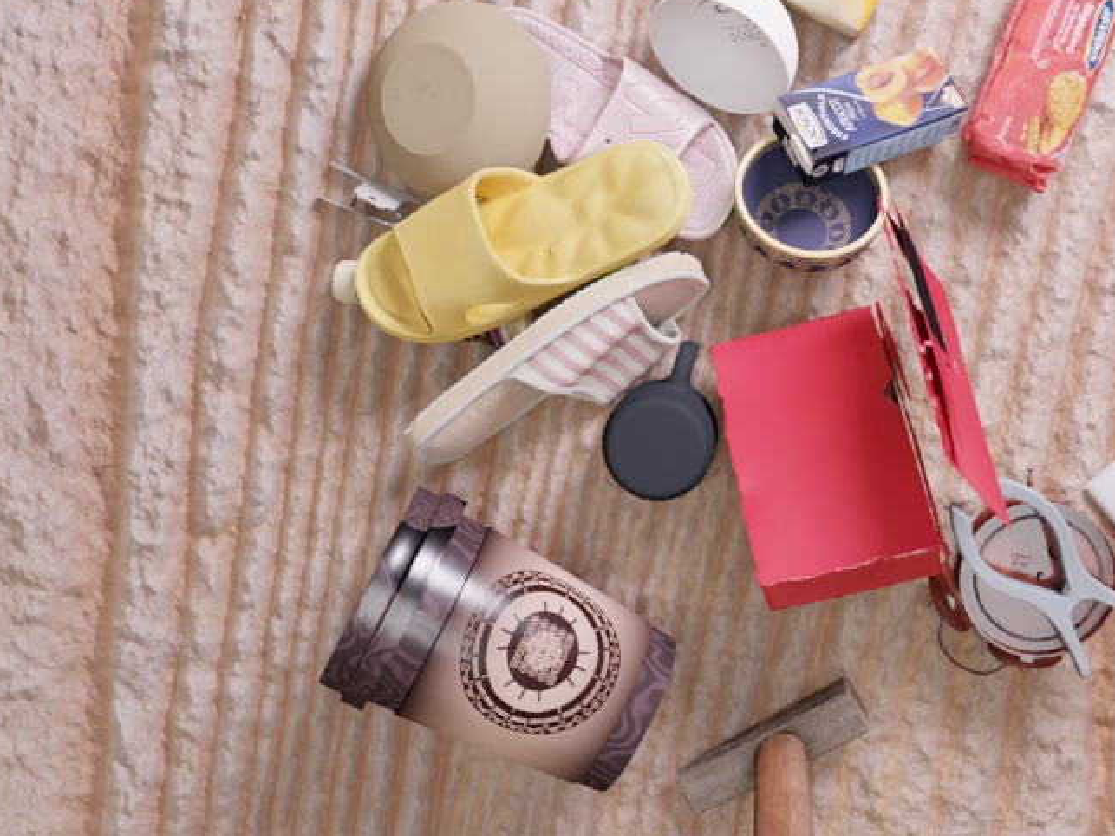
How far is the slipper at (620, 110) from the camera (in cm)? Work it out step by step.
Edges: (505, 9), (735, 152)
Real size parallel to the image plane ≈ 20.2 cm
Size in pixels = sqrt((735 - 505)^2 + (152 - 9)^2) = 271 px
Focal length ≈ 1590 px
Depth = focal length * real size / size in pixels = 1590 * 20.2 / 271 = 118.5 cm
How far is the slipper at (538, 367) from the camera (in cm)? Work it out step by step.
Edges: (417, 464), (704, 272)
Real size parallel to the image plane ≈ 26.0 cm
Size in pixels = sqrt((704 - 417)^2 + (464 - 272)^2) = 345 px
Depth = focal length * real size / size in pixels = 1590 * 26.0 / 345 = 119.8 cm
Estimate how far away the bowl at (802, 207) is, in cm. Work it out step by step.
Edges: (735, 203), (889, 203)
Real size parallel to the image plane ≈ 11.5 cm
Size in pixels = 889 - 735 = 154 px
Depth = focal length * real size / size in pixels = 1590 * 11.5 / 154 = 118.7 cm
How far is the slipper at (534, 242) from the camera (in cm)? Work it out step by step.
Edges: (361, 310), (676, 160)
Real size parallel to the image plane ≈ 25.0 cm
Size in pixels = sqrt((676 - 361)^2 + (310 - 160)^2) = 349 px
Depth = focal length * real size / size in pixels = 1590 * 25.0 / 349 = 113.9 cm
